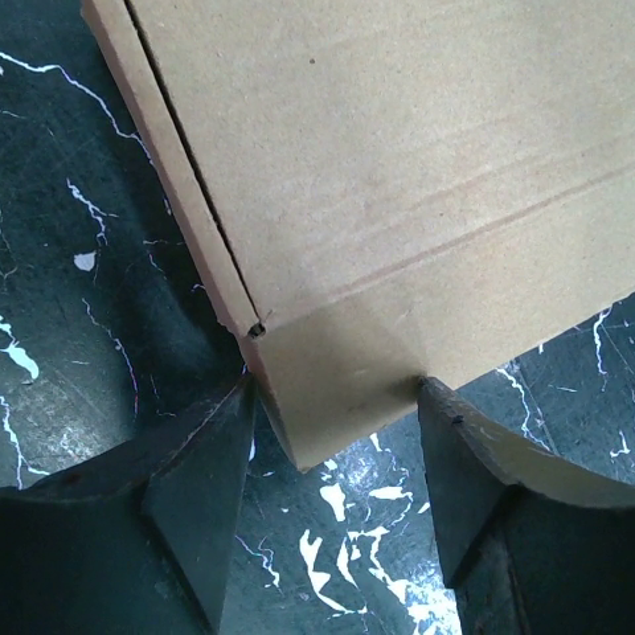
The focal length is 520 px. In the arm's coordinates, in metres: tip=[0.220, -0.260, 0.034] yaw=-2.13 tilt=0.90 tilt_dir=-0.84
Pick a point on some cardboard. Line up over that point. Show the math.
Cardboard: pixel (413, 185)
Spot straight below the gripper: (334, 389)
Gap right in the image ≈ 0.011 m
Gap up in the image ≈ 0.053 m
Image right, in the arm's axes = (cos(yaw), sin(yaw)) = (cos(-2.13), sin(-2.13)) = (-0.531, -0.848)
Image up, in the arm's axes = (-sin(yaw), cos(yaw)) = (0.848, -0.531)
Move = gap right * image right + gap up * image up = 0.011 * (-0.531, -0.848) + 0.053 * (0.848, -0.531) = (0.039, -0.037) m
Target = tip + move = (0.220, -0.260) + (0.039, -0.037) = (0.259, -0.297) m
Length of the move = sqrt(0.039^2 + (-0.037)^2) = 0.054 m
Already lined up (within 0.02 m)? 0.054 >= 0.02, so no
